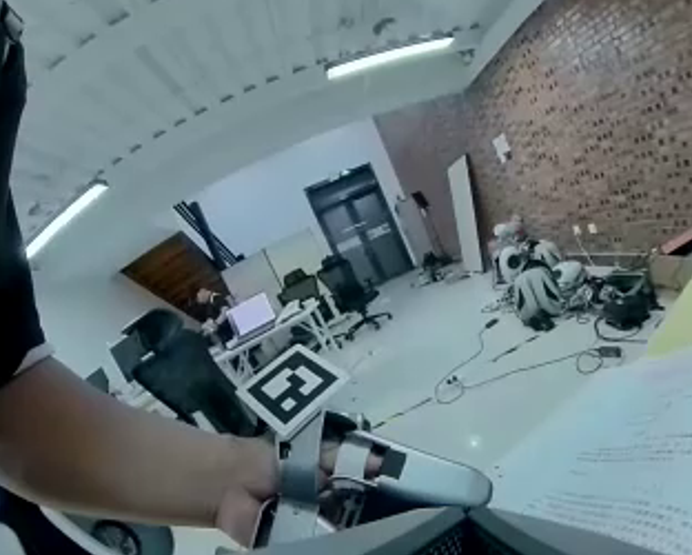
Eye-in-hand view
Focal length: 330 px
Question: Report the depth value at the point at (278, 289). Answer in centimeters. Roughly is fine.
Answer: Depth: 628 cm.

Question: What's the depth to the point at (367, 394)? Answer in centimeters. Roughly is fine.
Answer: I'd estimate 248 cm.

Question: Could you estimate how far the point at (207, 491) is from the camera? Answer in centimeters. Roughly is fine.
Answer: The point at (207, 491) sits about 21 cm away.

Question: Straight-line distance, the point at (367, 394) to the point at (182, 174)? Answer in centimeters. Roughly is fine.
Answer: It comes to 313 cm.

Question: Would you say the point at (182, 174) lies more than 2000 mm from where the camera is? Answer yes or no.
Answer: yes

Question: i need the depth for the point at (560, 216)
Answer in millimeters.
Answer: The depth is 3071 mm.

